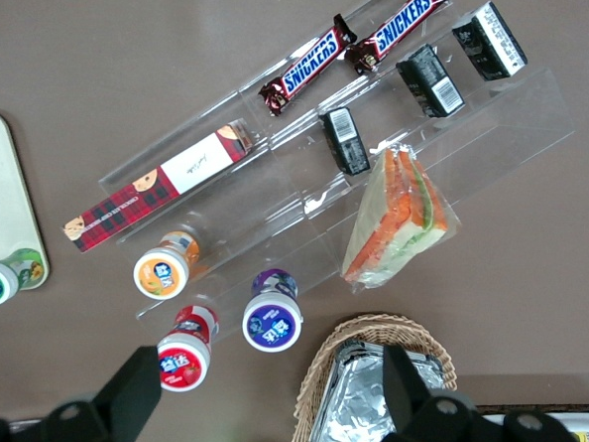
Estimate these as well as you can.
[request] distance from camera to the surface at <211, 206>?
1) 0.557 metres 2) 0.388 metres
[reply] 1
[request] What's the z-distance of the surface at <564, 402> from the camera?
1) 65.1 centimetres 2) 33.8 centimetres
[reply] 1
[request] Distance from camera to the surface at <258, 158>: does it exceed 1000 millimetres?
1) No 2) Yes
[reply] 1
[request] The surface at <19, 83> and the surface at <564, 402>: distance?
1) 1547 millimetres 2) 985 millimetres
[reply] 2
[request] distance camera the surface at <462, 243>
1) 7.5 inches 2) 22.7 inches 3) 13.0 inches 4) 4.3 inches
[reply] 2
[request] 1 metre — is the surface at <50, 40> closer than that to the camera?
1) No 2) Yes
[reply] 2
